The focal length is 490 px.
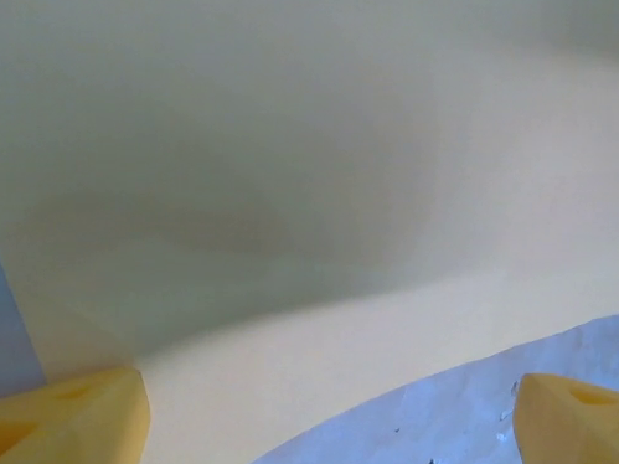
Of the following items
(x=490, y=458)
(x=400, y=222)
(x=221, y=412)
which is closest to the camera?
(x=221, y=412)

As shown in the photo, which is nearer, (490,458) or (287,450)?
(287,450)

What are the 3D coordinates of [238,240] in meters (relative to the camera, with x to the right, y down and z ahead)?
(-0.015, 0.002, 0.103)

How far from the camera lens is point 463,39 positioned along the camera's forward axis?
0.133 metres

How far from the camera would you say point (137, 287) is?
92 millimetres

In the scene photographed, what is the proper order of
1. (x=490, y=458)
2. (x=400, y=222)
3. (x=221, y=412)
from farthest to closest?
1. (x=490, y=458)
2. (x=400, y=222)
3. (x=221, y=412)

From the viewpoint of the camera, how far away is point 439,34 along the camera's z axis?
0.127 metres

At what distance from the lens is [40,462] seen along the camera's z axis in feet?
0.213

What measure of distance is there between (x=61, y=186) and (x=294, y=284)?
53 millimetres

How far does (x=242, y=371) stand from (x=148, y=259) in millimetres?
35

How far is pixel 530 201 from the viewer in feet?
0.542

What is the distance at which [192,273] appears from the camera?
0.322 ft

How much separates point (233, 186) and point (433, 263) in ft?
0.227

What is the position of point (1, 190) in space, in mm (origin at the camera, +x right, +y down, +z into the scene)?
(-48, -6, 76)

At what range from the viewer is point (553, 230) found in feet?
0.584

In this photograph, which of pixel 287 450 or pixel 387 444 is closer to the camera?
pixel 287 450

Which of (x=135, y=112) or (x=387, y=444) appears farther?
(x=387, y=444)

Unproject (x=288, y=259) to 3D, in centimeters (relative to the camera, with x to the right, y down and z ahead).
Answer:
(-0.5, 0.6, 11.2)

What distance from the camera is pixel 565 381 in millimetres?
85

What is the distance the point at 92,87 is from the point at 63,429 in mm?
53

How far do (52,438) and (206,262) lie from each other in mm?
41

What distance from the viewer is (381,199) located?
125 millimetres

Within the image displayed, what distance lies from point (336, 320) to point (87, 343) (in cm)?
5.9
